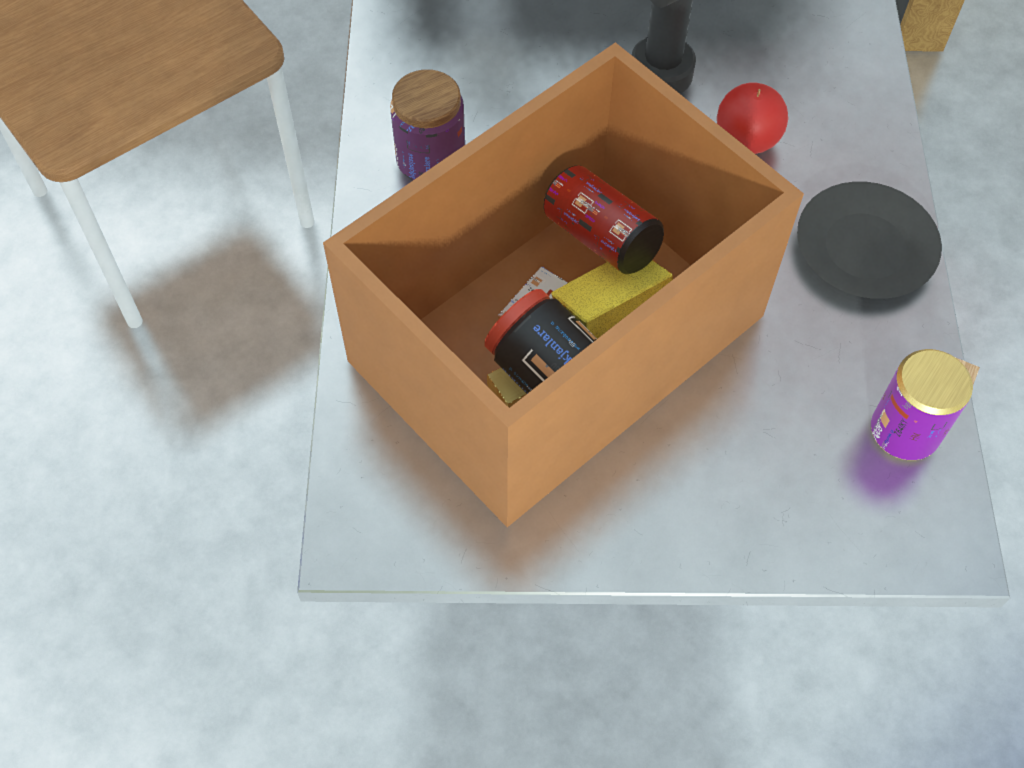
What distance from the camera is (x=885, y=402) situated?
1298mm

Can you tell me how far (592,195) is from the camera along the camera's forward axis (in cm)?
132.7

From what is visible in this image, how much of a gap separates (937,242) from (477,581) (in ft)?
2.138

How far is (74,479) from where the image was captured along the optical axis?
2228 mm

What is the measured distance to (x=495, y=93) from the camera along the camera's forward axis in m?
1.577

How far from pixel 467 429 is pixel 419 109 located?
1.355 ft

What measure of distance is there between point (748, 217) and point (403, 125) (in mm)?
400

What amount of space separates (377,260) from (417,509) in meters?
0.255

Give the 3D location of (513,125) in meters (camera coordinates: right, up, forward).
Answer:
(0.001, 0.256, 1.268)

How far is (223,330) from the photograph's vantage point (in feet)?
7.801

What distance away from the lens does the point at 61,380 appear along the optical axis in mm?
2324

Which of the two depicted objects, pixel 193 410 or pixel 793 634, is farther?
pixel 193 410

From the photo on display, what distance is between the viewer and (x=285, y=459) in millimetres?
2249

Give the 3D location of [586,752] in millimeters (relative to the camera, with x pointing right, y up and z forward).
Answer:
(116, -576, 2005)

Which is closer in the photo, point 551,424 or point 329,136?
point 551,424

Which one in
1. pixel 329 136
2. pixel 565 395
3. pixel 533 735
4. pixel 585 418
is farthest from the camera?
pixel 329 136

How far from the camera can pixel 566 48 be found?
161.4cm
